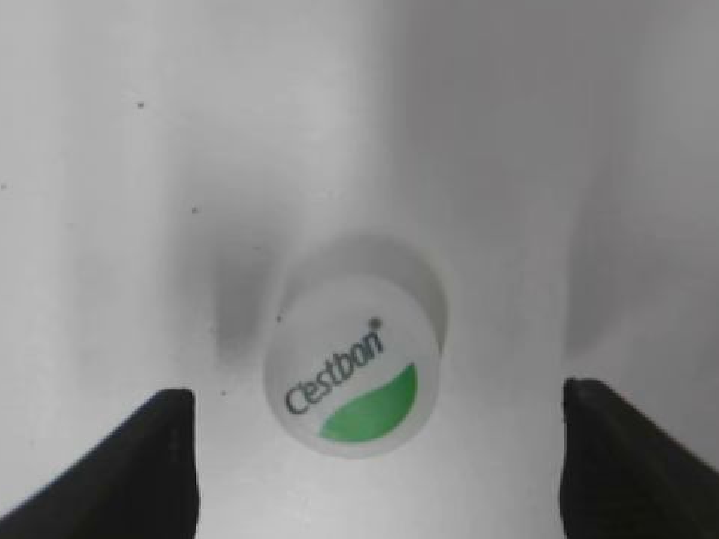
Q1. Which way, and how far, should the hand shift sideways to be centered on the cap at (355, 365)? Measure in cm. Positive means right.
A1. -0.4

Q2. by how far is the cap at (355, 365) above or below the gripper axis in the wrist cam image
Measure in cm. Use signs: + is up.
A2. +1.4

